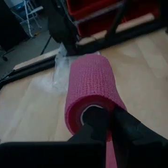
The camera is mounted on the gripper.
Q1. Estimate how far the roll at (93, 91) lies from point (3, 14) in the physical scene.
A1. ~488.5 centimeters.

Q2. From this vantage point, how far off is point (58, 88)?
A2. ~50.0 centimeters.

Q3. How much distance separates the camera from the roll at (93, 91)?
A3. ~9.3 centimeters.

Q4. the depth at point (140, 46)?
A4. ~49.2 centimeters.

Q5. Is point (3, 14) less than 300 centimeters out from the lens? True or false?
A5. False.

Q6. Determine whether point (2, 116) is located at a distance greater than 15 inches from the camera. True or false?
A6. True.

